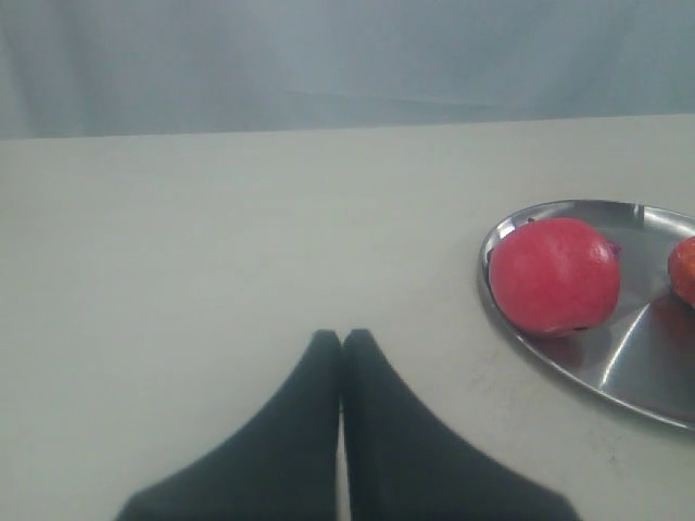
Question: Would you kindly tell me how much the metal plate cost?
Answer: I can't tell its price from a photo.

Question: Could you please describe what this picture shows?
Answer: A dark two-fingered gripper is above a pale tabletop, with a round metal plate on the right holding a large pinkish-red fruit-like object and part of another reddish object, and a light grey curtain-like backdrop behind.

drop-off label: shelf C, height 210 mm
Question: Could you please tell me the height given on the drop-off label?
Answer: 210 mm

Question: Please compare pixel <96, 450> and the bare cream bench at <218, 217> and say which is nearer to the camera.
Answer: It's pixel <96, 450>.

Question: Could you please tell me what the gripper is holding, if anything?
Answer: Nothing; it's empty.

